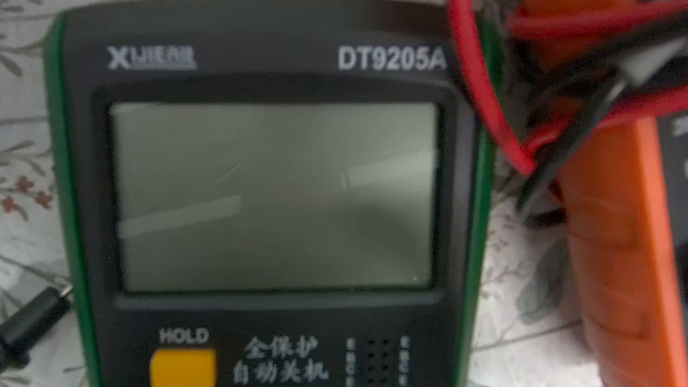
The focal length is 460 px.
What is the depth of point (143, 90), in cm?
7.8
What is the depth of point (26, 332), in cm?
10.4
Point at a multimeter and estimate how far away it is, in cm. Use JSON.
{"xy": [273, 149], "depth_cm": 8.2}
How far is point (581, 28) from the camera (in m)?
0.07
